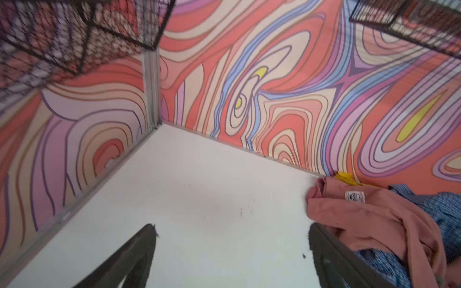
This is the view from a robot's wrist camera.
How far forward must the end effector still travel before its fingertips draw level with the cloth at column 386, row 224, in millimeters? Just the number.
150
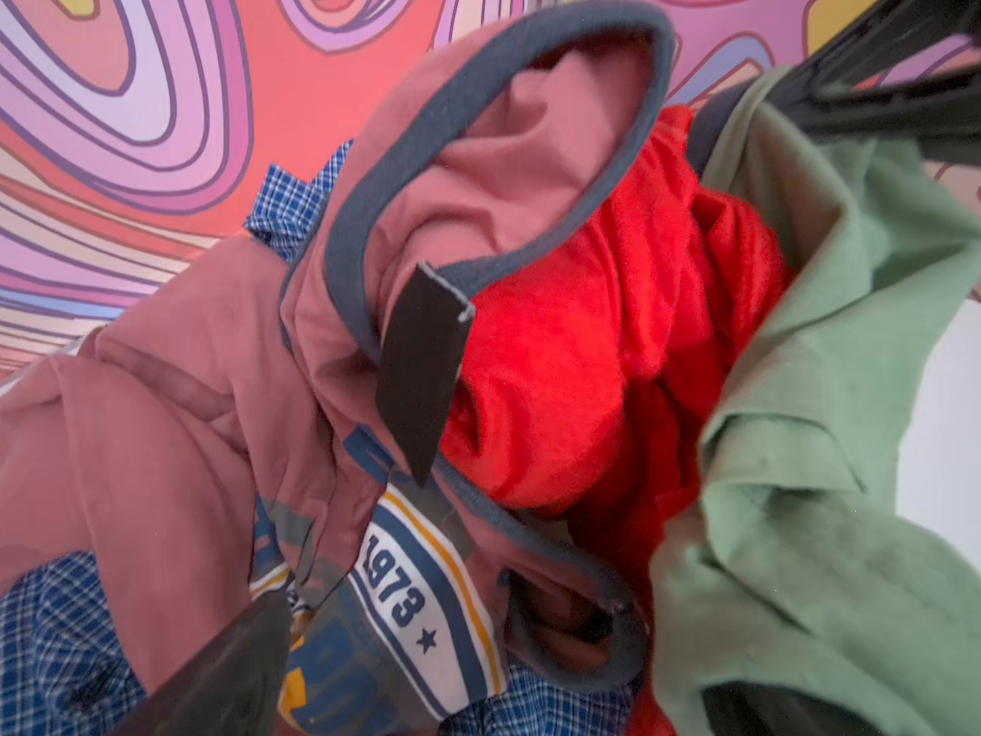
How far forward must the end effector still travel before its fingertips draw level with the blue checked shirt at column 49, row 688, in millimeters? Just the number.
25
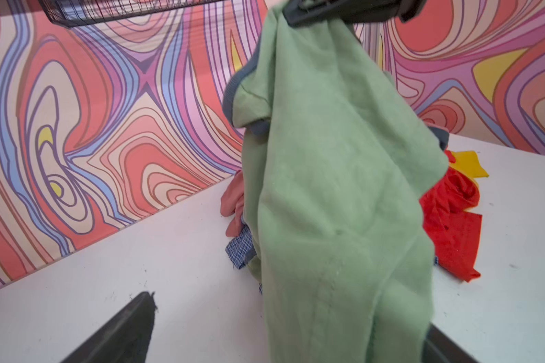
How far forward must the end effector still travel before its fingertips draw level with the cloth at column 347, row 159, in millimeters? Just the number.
59
